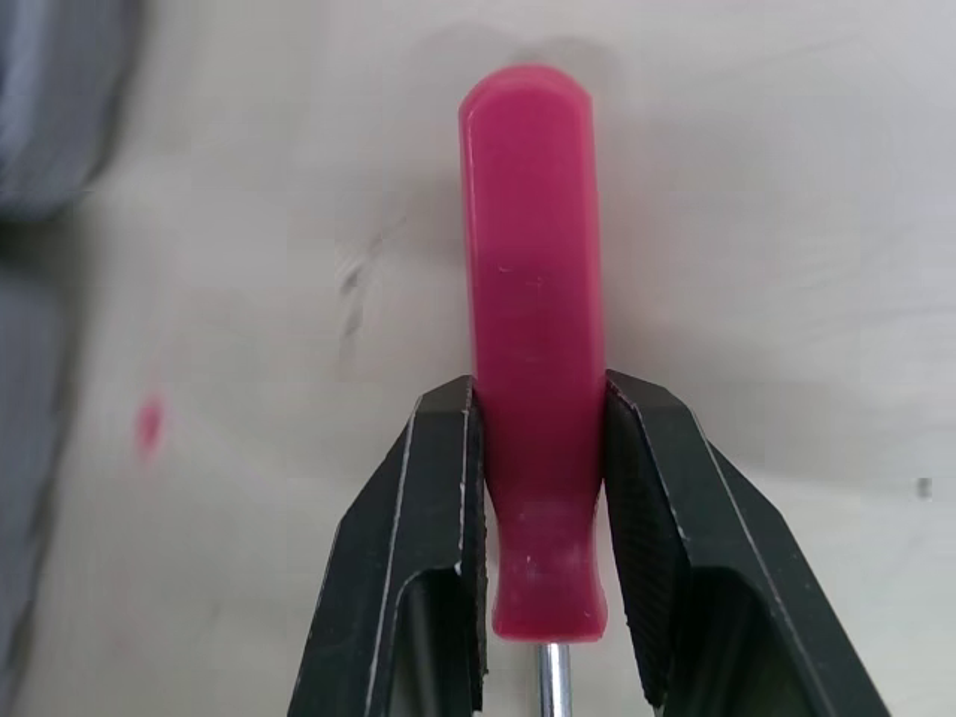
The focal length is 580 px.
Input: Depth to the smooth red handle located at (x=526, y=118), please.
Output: 8.3 centimetres
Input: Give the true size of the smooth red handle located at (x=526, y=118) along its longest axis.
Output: 8.7 centimetres
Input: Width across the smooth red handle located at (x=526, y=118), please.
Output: 1.9 centimetres
